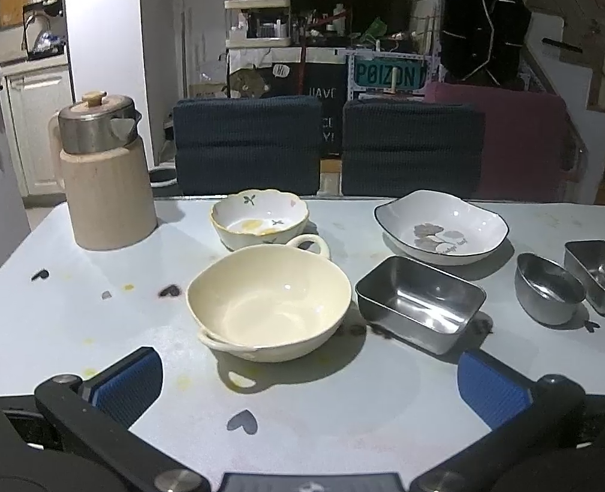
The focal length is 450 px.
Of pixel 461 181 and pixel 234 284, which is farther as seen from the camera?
pixel 461 181

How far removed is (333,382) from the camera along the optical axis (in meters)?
0.46

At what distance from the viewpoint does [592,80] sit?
203.9 centimetres

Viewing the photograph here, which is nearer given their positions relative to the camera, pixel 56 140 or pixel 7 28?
pixel 56 140

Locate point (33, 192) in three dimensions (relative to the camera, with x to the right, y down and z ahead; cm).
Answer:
(-172.0, -34.3, 249.3)

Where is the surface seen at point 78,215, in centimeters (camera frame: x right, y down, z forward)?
(-36.0, -4.9, 65.7)

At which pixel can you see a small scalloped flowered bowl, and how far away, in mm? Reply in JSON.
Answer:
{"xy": [259, 219], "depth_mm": 760}

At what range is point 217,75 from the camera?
8.459ft

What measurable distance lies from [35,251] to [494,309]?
739 mm

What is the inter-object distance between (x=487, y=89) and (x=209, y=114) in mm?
1431

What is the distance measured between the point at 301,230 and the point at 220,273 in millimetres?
172

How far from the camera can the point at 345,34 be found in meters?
2.21

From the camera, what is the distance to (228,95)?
2330 millimetres

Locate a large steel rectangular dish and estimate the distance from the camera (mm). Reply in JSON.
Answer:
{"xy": [418, 305], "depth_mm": 570}

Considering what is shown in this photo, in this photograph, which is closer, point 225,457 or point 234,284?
point 225,457

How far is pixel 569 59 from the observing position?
1.99 metres

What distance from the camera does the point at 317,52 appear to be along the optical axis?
2.17 metres

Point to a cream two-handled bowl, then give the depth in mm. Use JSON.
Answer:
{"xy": [268, 305], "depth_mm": 576}

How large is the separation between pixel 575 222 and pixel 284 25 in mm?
1878

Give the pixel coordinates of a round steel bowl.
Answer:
(548, 288)

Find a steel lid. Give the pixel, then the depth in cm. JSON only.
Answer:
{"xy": [93, 127], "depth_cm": 59.5}

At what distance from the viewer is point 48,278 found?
0.61 metres
